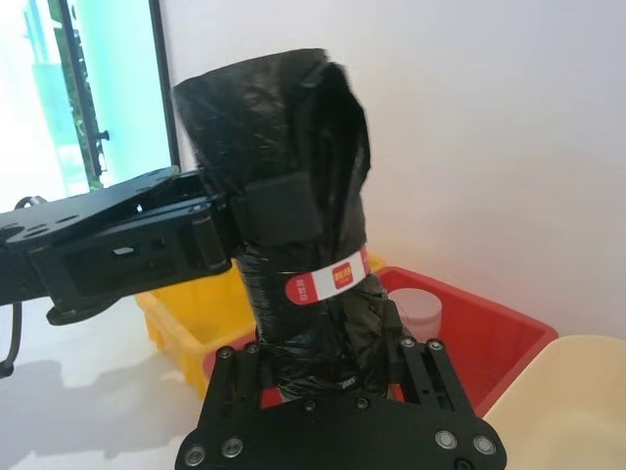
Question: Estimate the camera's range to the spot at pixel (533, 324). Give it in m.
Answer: Approximately 0.320 m.

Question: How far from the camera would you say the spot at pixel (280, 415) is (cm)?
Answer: Maybe 10.9 cm.

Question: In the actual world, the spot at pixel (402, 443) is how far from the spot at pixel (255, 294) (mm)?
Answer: They're about 66 mm apart.

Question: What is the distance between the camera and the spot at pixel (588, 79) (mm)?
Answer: That's 311 mm.

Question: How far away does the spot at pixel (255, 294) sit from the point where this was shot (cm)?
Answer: 13.5 cm or so.

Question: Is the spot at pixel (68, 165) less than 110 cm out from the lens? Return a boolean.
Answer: false

